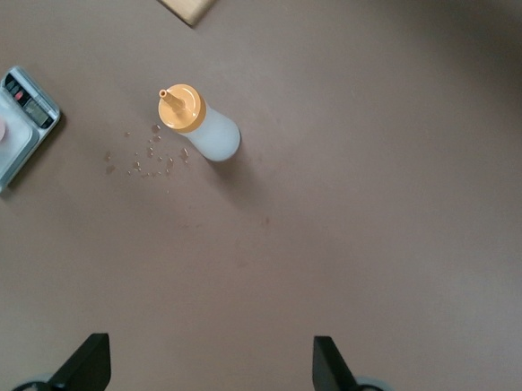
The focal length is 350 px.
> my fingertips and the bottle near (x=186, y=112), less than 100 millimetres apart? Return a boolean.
False
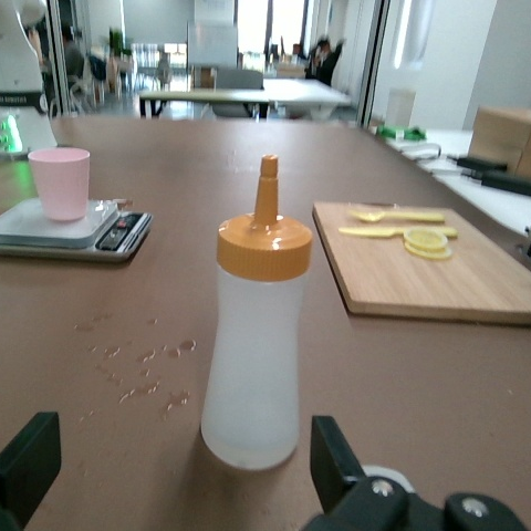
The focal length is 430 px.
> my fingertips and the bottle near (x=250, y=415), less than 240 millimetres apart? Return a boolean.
True
